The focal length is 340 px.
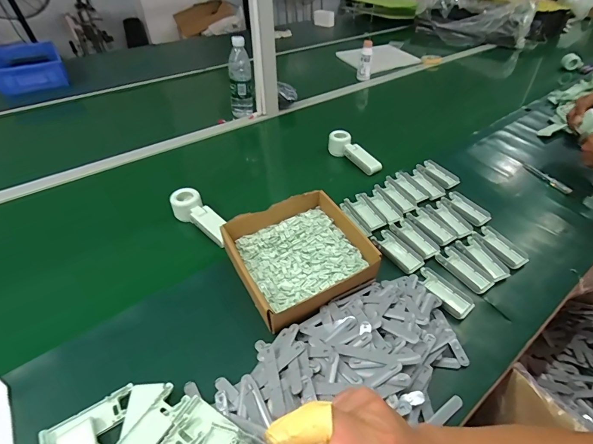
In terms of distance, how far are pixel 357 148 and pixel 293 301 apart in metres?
0.491

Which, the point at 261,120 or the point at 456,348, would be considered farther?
the point at 261,120

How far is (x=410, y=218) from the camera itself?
0.713 meters

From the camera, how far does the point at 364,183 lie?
0.860 m

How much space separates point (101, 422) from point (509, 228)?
0.785m

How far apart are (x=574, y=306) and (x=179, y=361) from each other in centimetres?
89.7

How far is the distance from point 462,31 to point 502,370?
1.958 metres

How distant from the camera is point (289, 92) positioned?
1104mm

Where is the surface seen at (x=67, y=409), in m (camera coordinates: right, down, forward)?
(-0.295, 0.243, 0.468)

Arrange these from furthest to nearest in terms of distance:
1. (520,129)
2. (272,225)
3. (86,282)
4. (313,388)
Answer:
(86,282)
(520,129)
(272,225)
(313,388)

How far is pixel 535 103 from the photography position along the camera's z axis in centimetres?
117.3

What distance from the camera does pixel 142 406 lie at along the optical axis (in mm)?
455

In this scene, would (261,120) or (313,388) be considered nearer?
(313,388)

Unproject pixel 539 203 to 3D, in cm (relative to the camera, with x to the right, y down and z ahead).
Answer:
(58.2, -4.4, 77.5)

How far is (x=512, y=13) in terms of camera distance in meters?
1.820

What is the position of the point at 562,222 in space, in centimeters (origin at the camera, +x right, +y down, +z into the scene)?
(60.5, 0.0, 73.5)

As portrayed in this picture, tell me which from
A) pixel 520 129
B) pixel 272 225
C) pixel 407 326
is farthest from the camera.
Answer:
pixel 520 129

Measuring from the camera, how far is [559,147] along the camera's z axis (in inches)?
38.47

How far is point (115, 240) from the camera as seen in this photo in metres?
1.337

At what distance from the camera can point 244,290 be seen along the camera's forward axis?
59.1 centimetres

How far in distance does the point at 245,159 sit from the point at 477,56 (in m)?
1.561

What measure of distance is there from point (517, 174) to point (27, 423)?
42.81 inches

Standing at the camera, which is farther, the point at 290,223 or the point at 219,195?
the point at 219,195
